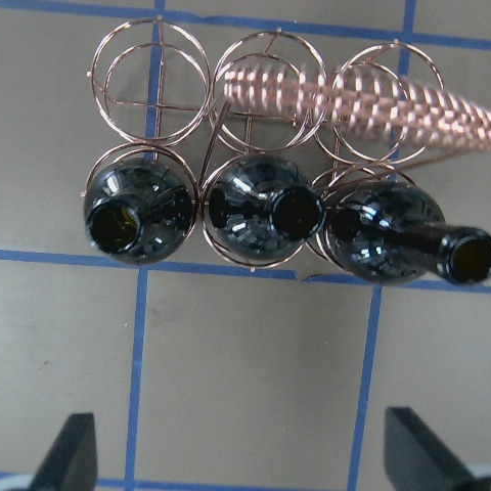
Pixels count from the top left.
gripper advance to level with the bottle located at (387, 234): 137 millimeters
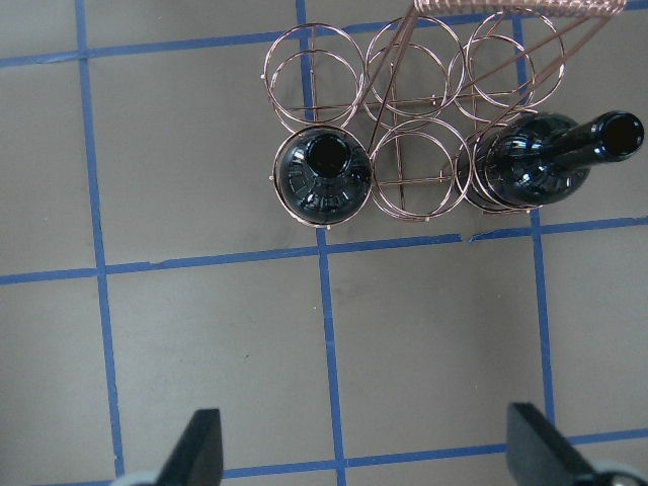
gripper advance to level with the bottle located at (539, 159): 189 millimeters
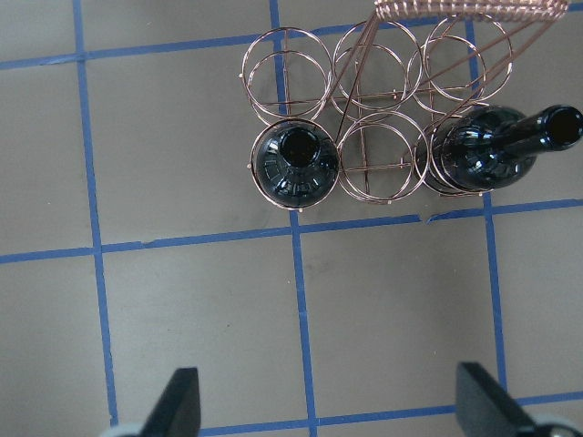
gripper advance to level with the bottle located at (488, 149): 189 millimeters
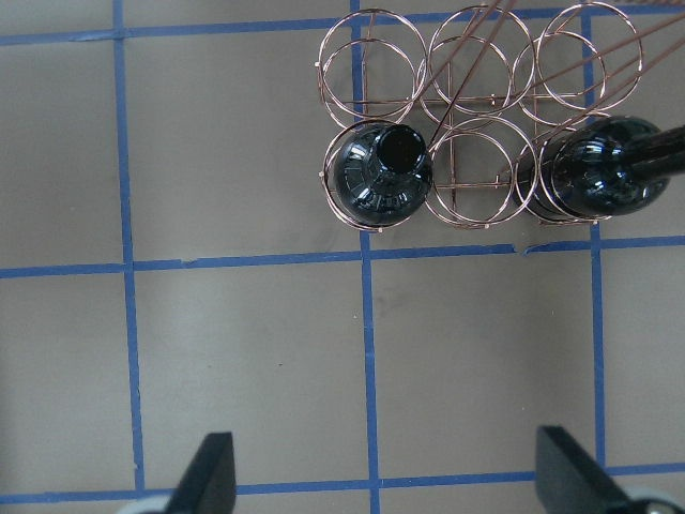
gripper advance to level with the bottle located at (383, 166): 105 millimeters
